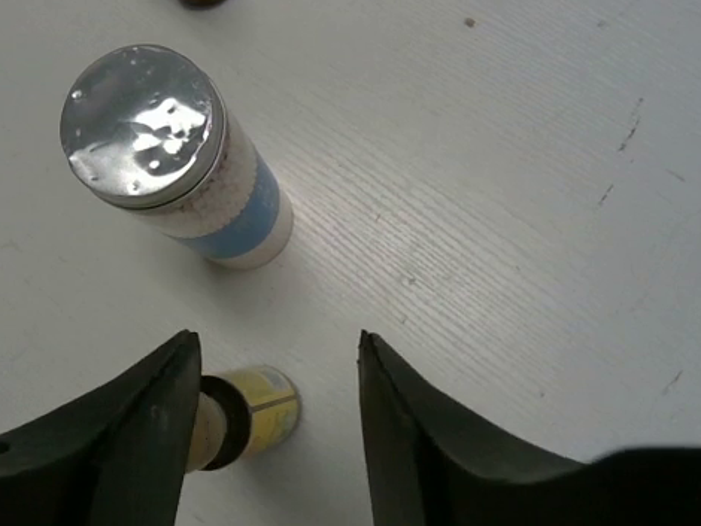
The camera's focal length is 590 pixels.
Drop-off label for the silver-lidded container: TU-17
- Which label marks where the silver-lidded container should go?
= The silver-lidded container should go to TU-17.
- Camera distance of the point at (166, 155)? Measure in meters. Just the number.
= 0.195
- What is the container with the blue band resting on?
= The container with the blue band is resting on a pale, scuffed surface.
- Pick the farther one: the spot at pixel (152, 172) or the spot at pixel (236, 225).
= spot at pixel (236, 225)
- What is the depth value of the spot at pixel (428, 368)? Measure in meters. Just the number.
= 0.323
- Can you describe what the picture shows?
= Seen from above, two dark gripper fingers reach over a light, scratched surface where a shiny-lidded cylinder with a blue band stands near a smaller yellow-labelled object that is partly hidden by the left finger.
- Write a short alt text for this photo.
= A robot gripper above a pale surface with a silver-lidded container and a small yellow-labelled object.
